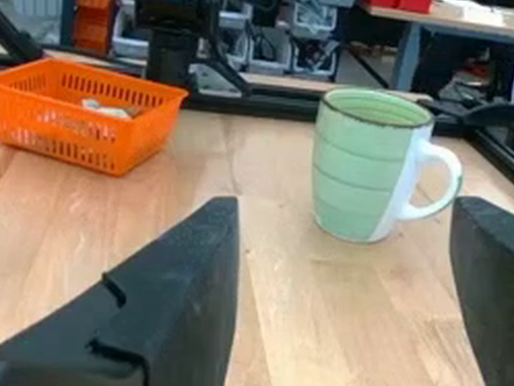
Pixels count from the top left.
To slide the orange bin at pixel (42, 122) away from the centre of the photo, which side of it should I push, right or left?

right

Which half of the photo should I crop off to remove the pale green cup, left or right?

right

